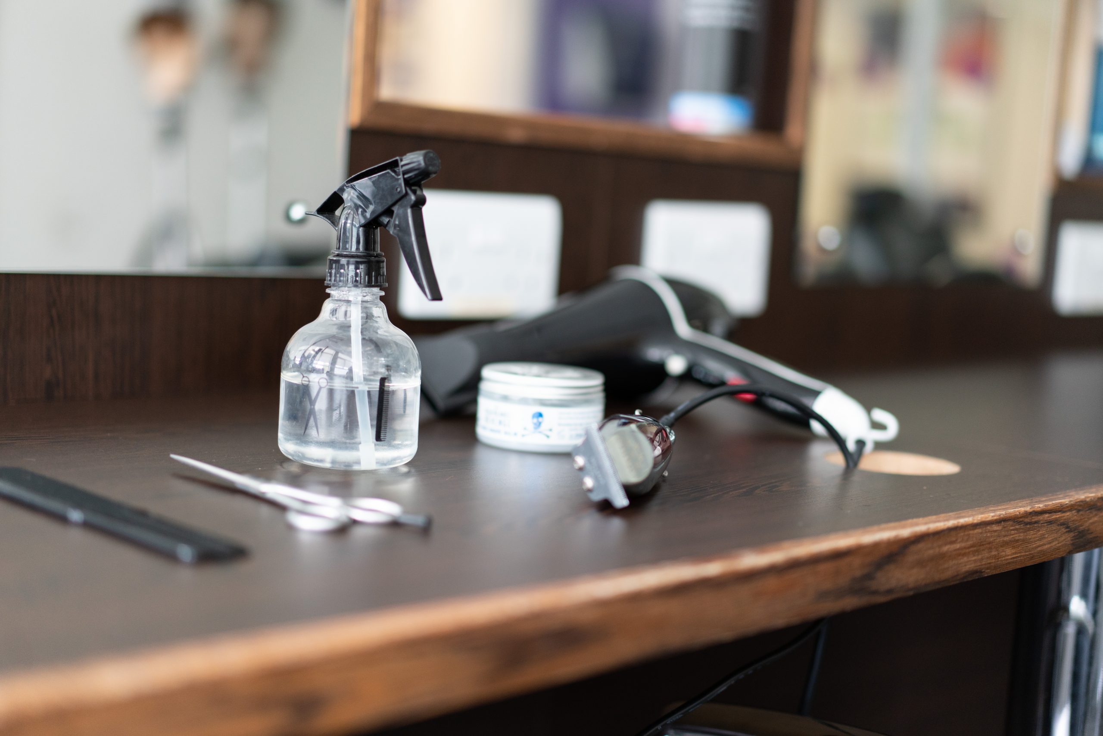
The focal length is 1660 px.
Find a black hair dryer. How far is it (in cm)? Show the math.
Pixel: (639, 352)
Edge pixels: (420, 339), (893, 418)
Size in the image = sqrt((893 - 420)^2 + (418 - 339)^2) = 480 px
Real size: about 33.1 cm
Depth = focal length * real size / size in the image = 1660 * 33.1 / 480 = 114.5 cm
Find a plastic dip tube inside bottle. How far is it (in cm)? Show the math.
Pixel: (361, 388)
Edge pixels: (354, 300), (367, 468)
Size in the image = sqrt((367 - 354)^2 + (468 - 300)^2) = 169 px
Real size: about 9.1 cm
Depth = focal length * real size / size in the image = 1660 * 9.1 / 169 = 89.4 cm
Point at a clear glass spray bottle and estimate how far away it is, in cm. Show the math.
Pixel: (359, 335)
Edge pixels: (337, 467), (392, 160)
Size in the image = sqrt((392 - 337)^2 + (467 - 160)^2) = 312 px
Real size: about 16.9 cm
Depth = focal length * real size / size in the image = 1660 * 16.9 / 312 = 89.9 cm
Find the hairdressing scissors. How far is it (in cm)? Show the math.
Pixel: (314, 503)
Edge pixels: (171, 457), (427, 528)
Size in the image = sqrt((427 - 171)^2 + (528 - 457)^2) = 266 px
Real size: about 12.7 cm
Depth = focal length * real size / size in the image = 1660 * 12.7 / 266 = 79.3 cm
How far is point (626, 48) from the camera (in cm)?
150.5
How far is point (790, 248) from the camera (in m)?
1.549
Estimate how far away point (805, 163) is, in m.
1.547
